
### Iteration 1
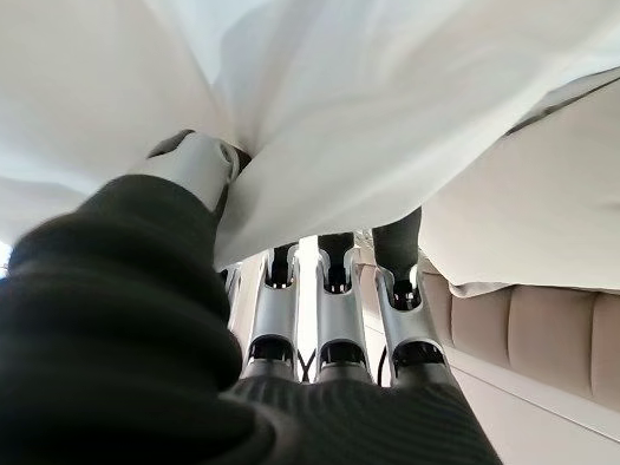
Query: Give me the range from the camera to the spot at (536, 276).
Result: Approximately 62.2 centimetres.
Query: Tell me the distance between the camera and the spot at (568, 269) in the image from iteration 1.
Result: Approximately 57.1 centimetres.
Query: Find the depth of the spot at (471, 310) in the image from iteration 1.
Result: Approximately 86.7 centimetres.

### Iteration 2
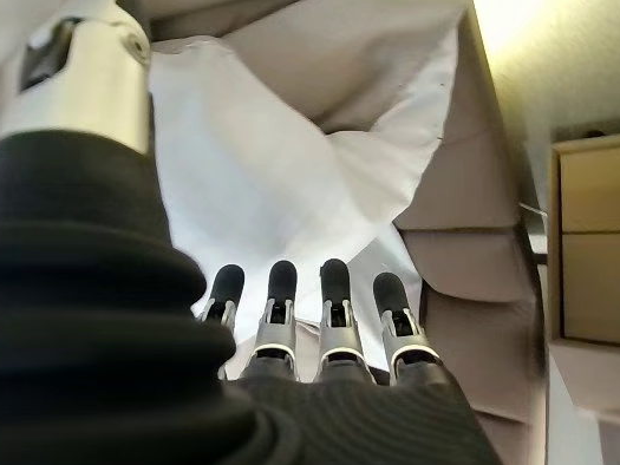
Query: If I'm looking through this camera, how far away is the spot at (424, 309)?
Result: Approximately 69.4 centimetres.
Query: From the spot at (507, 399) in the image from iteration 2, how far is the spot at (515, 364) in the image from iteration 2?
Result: Approximately 5.5 centimetres.
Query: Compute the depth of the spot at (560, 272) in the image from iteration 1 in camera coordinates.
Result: Approximately 58.5 centimetres.
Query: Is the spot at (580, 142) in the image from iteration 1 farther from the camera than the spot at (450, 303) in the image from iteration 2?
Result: No.
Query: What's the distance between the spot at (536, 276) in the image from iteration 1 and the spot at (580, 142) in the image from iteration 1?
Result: Approximately 26.2 centimetres.
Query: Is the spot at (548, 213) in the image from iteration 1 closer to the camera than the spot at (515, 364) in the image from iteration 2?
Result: Yes.
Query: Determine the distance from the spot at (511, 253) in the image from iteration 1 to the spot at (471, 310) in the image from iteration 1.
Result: Approximately 29.1 centimetres.
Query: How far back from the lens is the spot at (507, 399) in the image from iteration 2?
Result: Approximately 63.2 centimetres.
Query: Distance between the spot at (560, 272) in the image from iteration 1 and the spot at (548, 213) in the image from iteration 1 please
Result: Approximately 12.2 centimetres.
